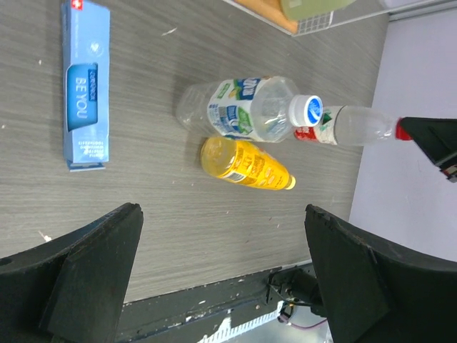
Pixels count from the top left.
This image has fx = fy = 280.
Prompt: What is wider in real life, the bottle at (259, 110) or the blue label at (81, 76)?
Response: The bottle.

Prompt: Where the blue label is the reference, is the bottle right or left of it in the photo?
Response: Right.

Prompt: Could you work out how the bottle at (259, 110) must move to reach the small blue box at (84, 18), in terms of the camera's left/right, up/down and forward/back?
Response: 0.171 m to the left, then 0.089 m up, then 0.008 m back.

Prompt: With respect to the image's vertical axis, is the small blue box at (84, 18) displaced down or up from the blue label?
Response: Up.

